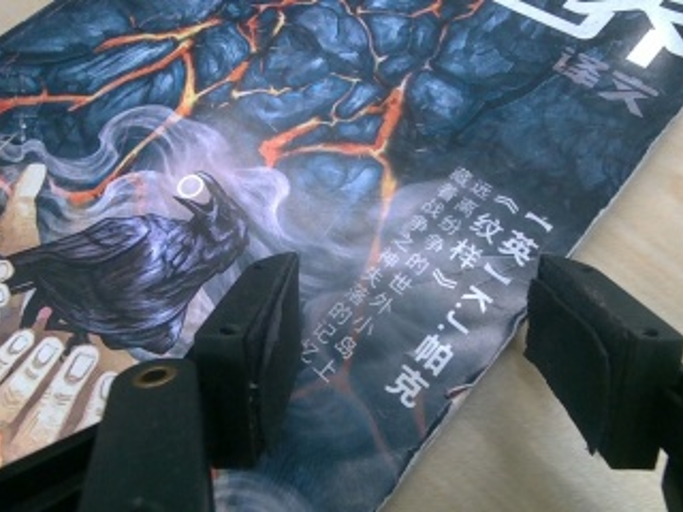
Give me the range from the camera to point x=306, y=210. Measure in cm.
roughly 13cm
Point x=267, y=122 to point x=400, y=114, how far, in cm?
roughly 4cm
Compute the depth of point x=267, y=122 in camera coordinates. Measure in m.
roughly 0.15m
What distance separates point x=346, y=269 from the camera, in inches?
roughly 4in
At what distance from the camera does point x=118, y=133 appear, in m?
roughly 0.15m
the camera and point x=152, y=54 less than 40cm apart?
yep
